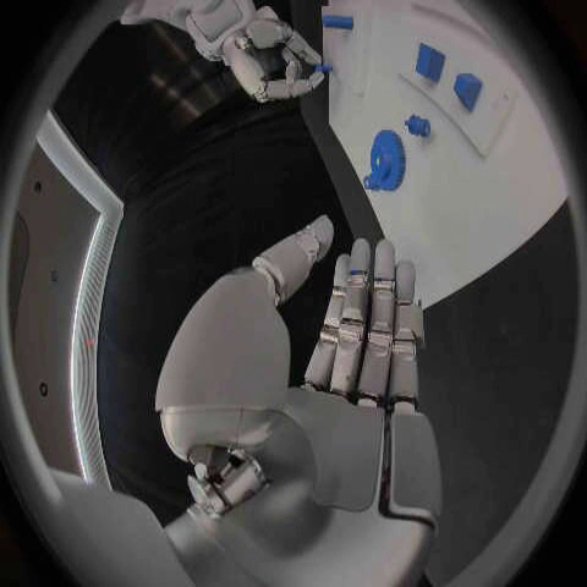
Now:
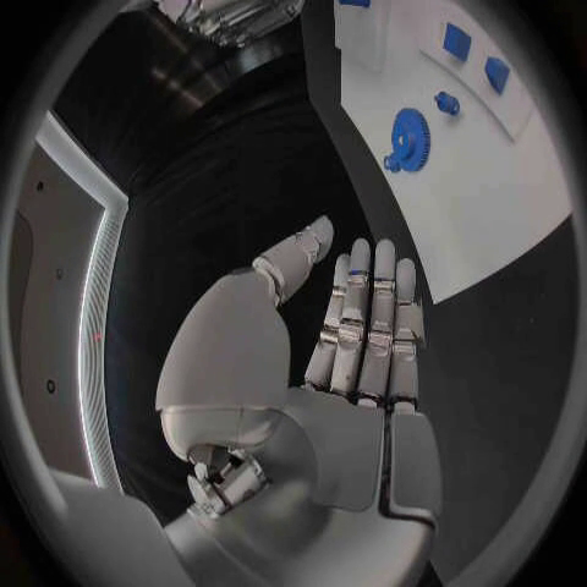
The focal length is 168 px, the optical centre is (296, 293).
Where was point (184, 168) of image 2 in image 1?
[180, 176]
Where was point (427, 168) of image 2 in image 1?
[403, 187]
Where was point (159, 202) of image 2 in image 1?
[155, 209]
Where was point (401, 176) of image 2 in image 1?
[380, 195]
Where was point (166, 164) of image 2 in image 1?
[163, 171]
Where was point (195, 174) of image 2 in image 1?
[190, 183]
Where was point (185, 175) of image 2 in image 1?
[181, 184]
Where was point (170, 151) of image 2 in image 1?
[167, 158]
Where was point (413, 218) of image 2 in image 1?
[391, 234]
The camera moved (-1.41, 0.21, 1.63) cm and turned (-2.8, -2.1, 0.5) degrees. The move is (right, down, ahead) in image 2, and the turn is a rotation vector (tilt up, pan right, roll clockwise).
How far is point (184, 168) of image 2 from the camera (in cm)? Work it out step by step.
Match in image 1: (180, 176)
Lens distortion: too large to triangulate
Estimated depth ~ 105.5 cm
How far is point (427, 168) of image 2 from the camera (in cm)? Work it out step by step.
Match in image 1: (403, 187)
Lens distortion: too large to triangulate
Estimated depth ~ 12.1 cm
